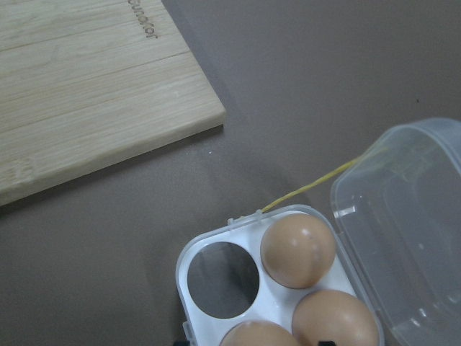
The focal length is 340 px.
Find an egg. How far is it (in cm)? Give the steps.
Pixel: (298, 246)
Edge pixels: (271, 276), (325, 222)
Size in pixels = sqrt((325 - 271)^2 + (276 - 222)^2) = 76 px
Real size: about 4.4 cm
Depth = focal length * real size / size in pixels = 340 * 4.4 / 76 = 19.7 cm
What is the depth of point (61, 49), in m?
0.25
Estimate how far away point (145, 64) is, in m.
0.26
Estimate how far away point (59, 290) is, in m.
0.20
